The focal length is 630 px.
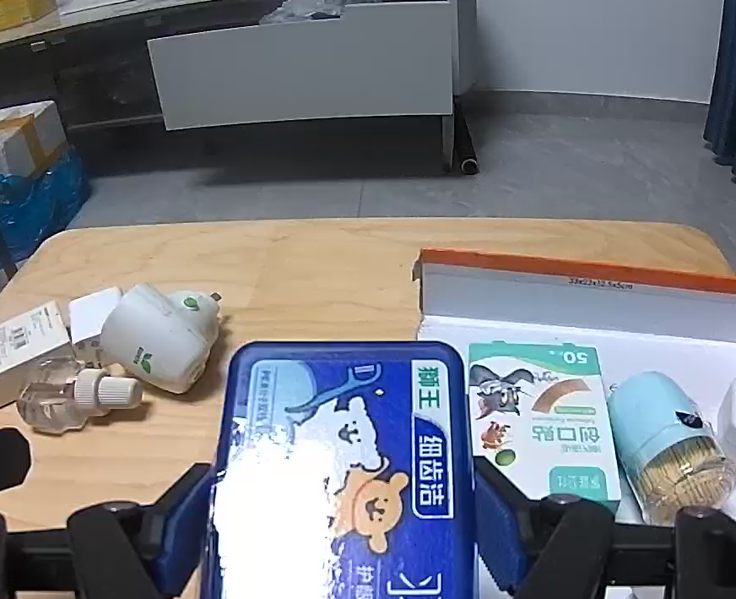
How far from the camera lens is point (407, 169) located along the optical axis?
1.401m

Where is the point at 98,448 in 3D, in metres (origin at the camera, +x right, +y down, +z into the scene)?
(-0.149, 0.082, 0.321)

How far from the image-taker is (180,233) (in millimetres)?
501

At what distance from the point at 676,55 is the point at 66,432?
1701mm

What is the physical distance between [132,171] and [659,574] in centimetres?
159.1

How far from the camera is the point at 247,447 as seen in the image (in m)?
0.123

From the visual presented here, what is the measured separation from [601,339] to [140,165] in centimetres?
140.4

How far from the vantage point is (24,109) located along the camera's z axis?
122.6 centimetres

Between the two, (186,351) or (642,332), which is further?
(642,332)

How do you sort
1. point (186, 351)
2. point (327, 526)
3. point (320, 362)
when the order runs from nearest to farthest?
point (327, 526) → point (320, 362) → point (186, 351)

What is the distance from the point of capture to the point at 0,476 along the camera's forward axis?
6.00 inches

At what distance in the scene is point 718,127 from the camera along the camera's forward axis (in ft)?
4.513

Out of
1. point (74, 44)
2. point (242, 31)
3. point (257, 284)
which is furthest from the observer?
point (74, 44)

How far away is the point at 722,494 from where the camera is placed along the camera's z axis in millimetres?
234

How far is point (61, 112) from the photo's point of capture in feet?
4.329

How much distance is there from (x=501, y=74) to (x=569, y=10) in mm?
259

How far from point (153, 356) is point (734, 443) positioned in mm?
311

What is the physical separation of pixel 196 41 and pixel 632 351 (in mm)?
1039

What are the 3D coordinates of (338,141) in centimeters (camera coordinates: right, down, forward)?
(-7.2, -39.2, 153.4)

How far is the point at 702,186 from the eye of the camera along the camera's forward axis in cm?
131.5

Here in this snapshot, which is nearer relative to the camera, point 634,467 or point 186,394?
point 634,467

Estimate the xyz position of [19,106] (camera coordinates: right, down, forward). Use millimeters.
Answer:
(-795, -455, 1247)

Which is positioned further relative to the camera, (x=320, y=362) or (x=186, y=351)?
(x=186, y=351)
